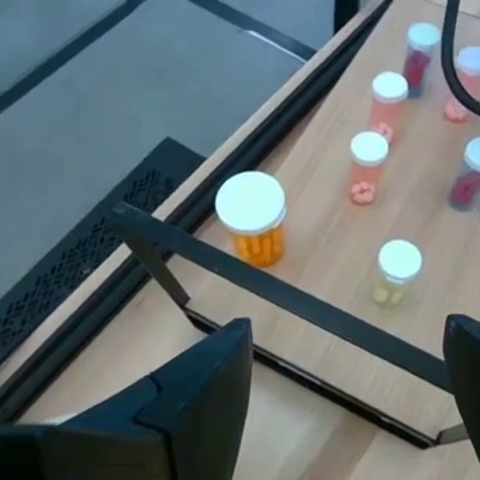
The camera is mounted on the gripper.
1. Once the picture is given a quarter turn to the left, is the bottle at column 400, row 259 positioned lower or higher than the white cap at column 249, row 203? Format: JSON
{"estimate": "higher"}
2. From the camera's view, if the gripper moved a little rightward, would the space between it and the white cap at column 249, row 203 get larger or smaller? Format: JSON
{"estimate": "larger"}
